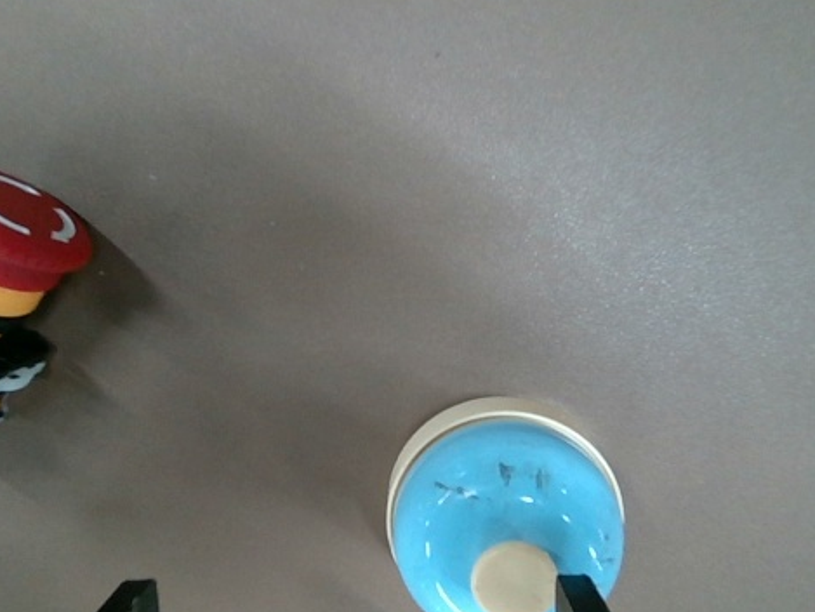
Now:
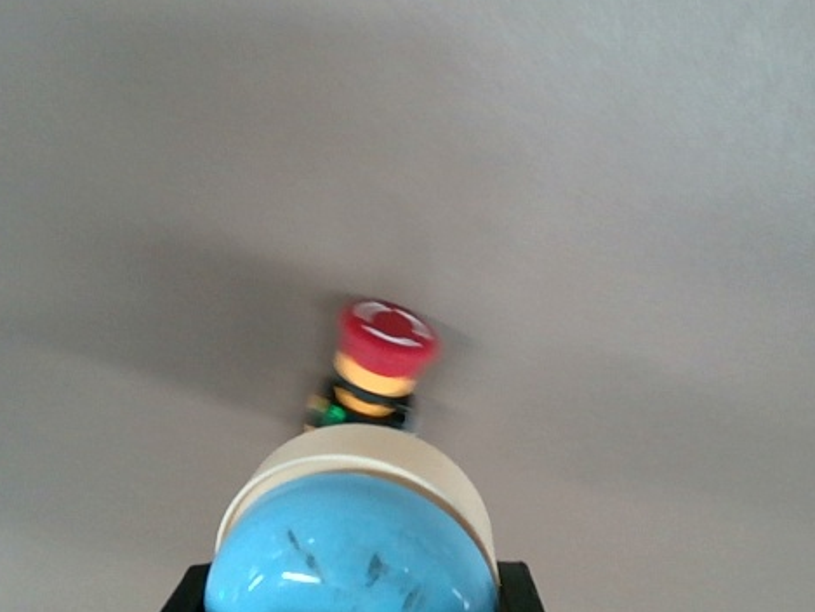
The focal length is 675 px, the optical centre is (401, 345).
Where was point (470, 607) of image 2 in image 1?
moved
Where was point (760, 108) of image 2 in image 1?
[633, 69]
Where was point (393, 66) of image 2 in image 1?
out of view
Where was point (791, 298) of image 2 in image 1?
[632, 374]
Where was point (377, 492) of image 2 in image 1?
moved
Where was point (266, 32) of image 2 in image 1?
out of view
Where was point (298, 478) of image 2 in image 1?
moved
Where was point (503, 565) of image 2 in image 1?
on the gripper
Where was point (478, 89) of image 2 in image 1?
out of view
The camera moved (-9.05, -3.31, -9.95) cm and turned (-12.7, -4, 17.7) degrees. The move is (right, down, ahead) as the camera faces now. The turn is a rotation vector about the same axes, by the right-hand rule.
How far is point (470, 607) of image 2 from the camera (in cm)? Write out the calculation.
In image 1: it moved, so can't triangulate
Estimated depth: about 12.0 cm
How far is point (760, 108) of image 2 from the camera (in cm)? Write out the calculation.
In image 1: (633, 69)
Lens distortion: small
With the camera's turn undone = (633, 69) rotated by (12.7, 4, -17.7) degrees = (586, -214)
Parallax in y = -214 - 108 = -322 px
Pixels from centre = -214 - 345 = -559 px
Depth = (focal length * move down - pixels from centre * move ahead) / parallax = (675 * (-3.31) - (-559) * (-9.95)) / (-322) = (-2234.25 - 5562.05) / (-322) = -7796.3 / (-322) = 24.2 cm
